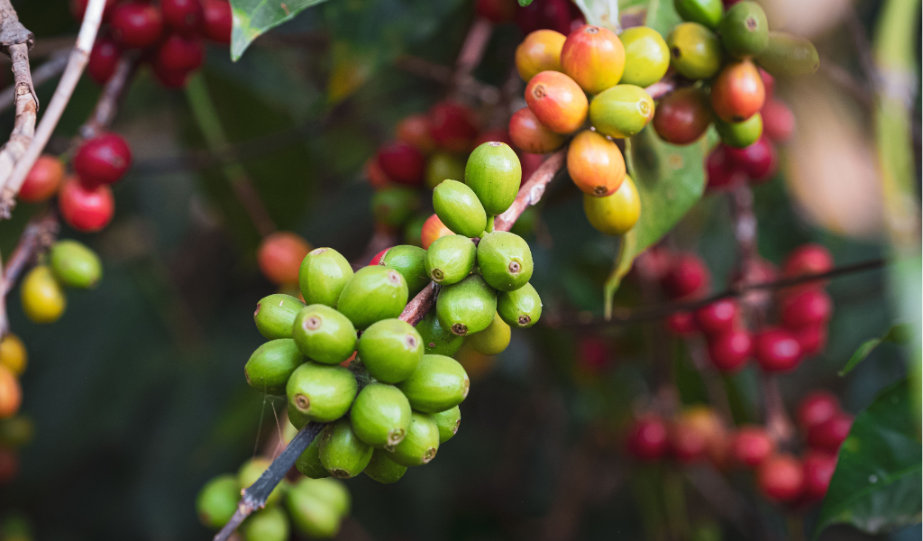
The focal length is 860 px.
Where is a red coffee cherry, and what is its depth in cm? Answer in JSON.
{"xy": [103, 160], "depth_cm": 23.8}
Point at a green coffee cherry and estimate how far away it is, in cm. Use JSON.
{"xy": [494, 176], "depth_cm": 16.9}
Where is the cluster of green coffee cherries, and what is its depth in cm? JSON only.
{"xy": [388, 353], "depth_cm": 15.1}
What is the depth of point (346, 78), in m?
0.269
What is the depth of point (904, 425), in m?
0.226
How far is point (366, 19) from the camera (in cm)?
27.2
